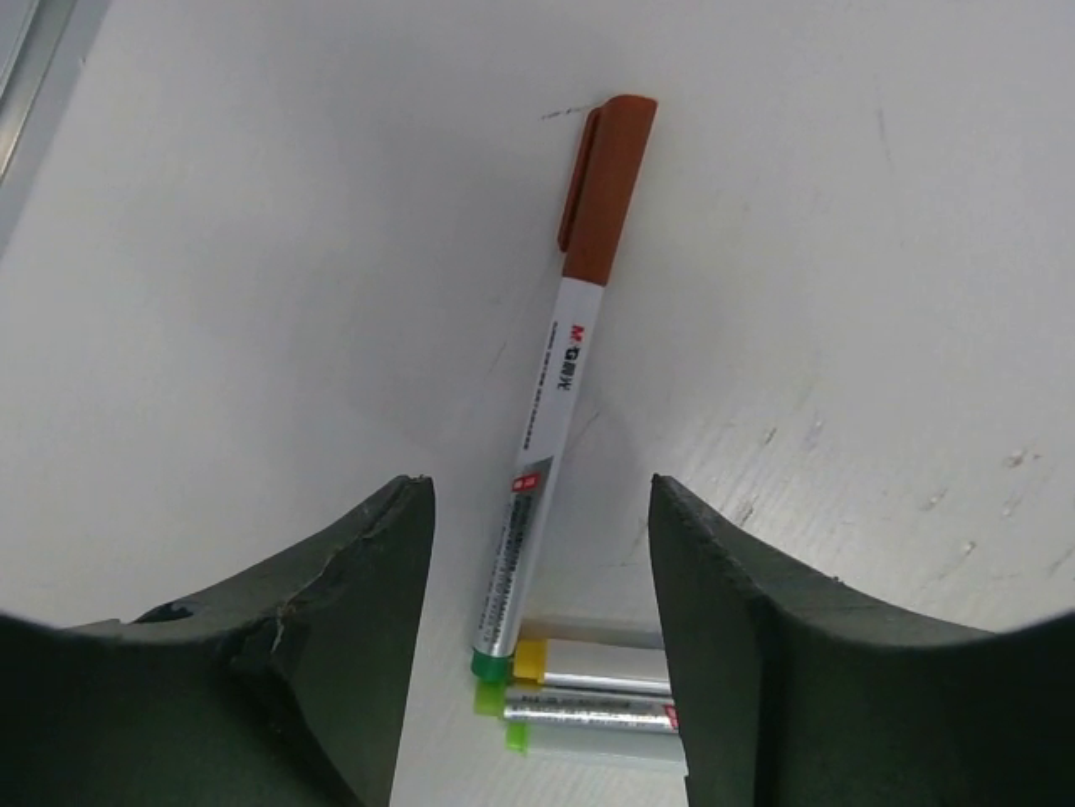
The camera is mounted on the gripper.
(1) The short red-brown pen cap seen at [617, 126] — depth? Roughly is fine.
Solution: 15 centimeters or so.
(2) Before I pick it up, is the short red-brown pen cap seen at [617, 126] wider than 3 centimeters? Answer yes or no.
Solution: no
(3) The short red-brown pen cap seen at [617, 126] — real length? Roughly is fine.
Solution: It's about 4 centimeters long.
